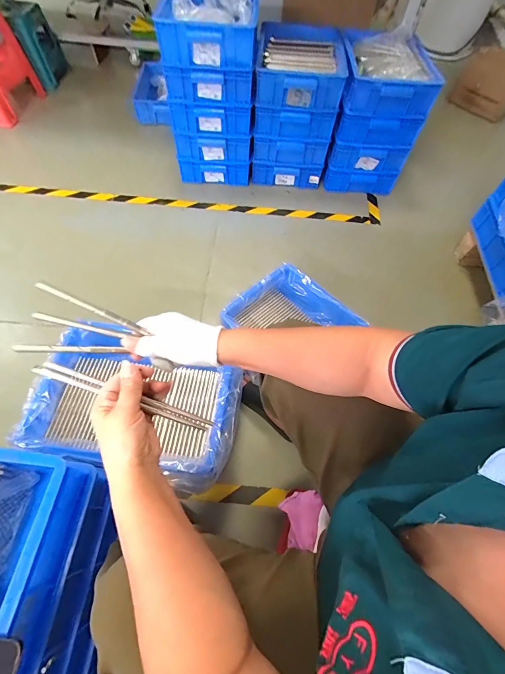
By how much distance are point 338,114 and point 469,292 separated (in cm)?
88.9

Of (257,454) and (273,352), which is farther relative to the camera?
(257,454)

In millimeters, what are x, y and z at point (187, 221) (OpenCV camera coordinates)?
(-259, -462, 1248)

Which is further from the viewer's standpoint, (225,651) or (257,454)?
(257,454)

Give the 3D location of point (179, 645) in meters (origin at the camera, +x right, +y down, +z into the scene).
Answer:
(-0.060, 0.256, 0.259)

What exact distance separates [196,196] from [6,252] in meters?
0.74

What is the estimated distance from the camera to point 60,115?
68.27 inches

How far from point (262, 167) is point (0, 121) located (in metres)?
1.19

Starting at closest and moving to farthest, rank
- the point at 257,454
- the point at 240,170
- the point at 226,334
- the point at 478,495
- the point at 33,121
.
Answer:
the point at 478,495
the point at 226,334
the point at 257,454
the point at 240,170
the point at 33,121

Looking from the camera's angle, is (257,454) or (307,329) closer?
(307,329)

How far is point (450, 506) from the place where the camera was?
194 mm

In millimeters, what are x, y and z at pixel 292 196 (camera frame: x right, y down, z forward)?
(169, -584, 1299)

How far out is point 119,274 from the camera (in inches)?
37.34

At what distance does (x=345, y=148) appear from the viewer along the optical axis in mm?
1172

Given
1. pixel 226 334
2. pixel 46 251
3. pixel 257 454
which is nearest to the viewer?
pixel 226 334

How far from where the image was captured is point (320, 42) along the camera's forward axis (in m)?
1.12

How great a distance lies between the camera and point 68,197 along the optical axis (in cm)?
123.9

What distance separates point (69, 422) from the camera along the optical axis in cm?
69.5

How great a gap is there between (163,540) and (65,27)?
8.755ft

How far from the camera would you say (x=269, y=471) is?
32.60 inches

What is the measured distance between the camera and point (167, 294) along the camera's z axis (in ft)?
3.27

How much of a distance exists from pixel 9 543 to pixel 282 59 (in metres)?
1.58

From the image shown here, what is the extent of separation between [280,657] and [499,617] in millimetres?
243
